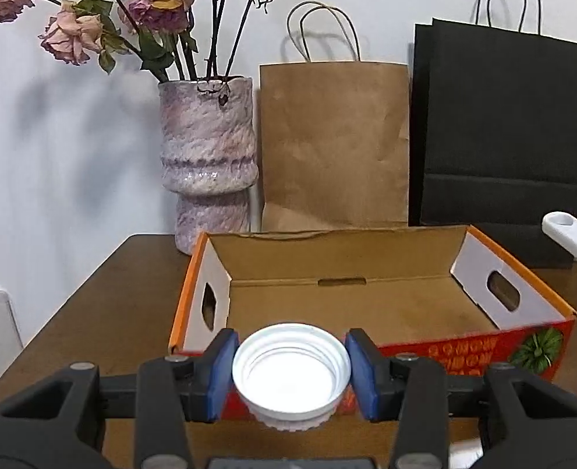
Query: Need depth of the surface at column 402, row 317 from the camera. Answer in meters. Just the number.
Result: 0.453
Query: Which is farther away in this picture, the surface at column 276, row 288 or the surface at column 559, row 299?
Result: surface at column 276, row 288
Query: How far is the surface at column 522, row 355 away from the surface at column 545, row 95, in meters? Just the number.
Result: 0.364
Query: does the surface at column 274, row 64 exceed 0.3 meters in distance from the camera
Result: yep
